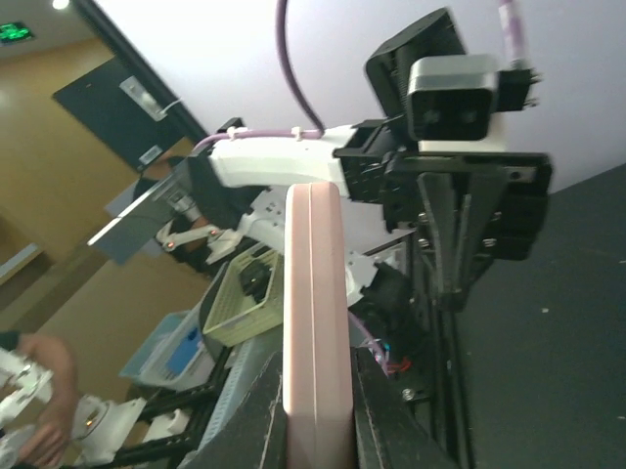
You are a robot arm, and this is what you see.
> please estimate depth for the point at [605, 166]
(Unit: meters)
0.682
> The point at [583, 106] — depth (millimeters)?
635
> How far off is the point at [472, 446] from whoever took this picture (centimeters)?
43.5
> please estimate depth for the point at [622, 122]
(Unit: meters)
0.637
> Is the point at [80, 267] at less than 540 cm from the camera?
yes
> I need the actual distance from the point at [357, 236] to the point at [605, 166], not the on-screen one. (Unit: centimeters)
48.9
